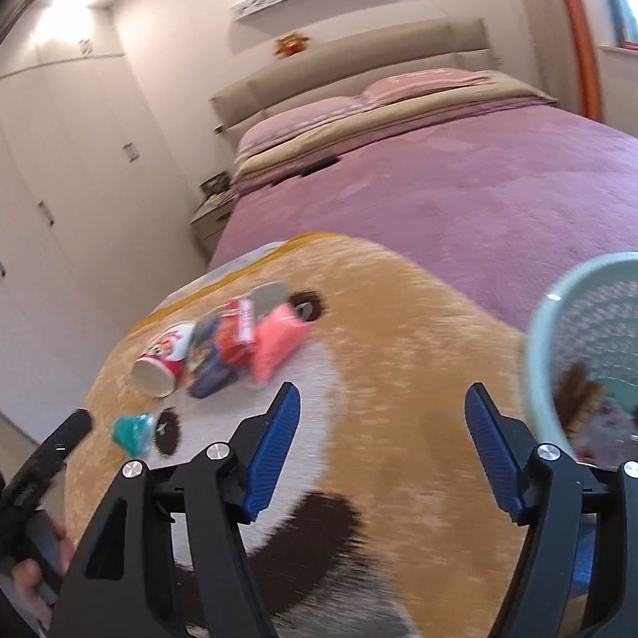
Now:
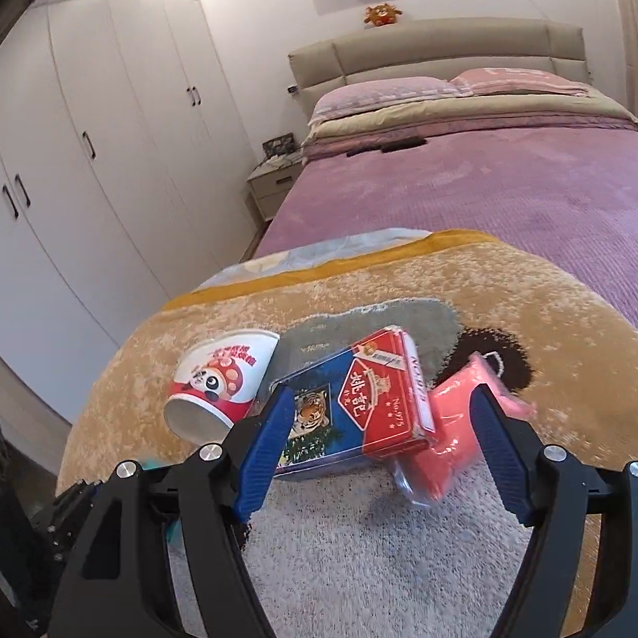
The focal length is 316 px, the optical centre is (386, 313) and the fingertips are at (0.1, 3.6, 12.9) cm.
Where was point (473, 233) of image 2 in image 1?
[315, 234]
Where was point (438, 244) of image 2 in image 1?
[291, 247]
